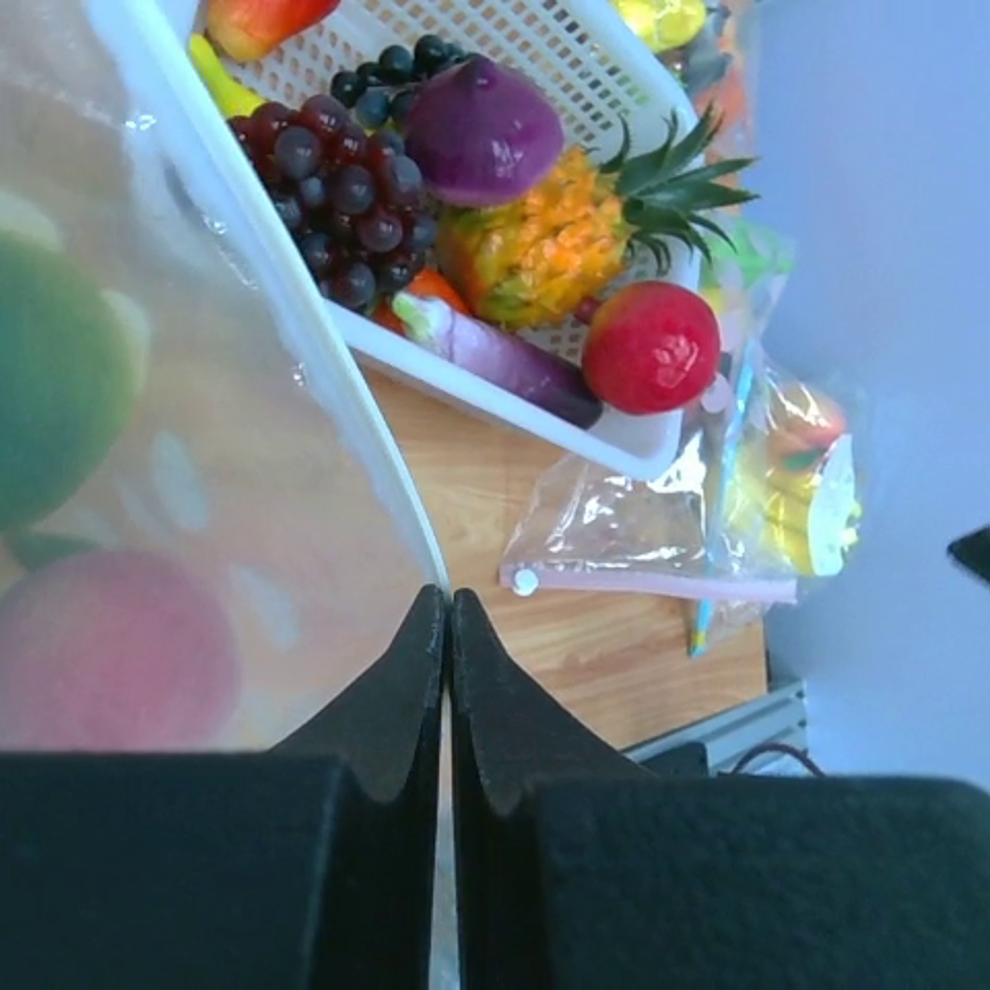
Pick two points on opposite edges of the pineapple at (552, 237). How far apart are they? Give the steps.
Actual span: about 18.9 cm
Edge pixels: (451, 281), (736, 159)
Span in pixels = sqrt((736 - 451)^2 + (281 - 159)^2) = 310 px
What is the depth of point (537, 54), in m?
0.482
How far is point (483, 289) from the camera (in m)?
0.444
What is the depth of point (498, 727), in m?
0.085
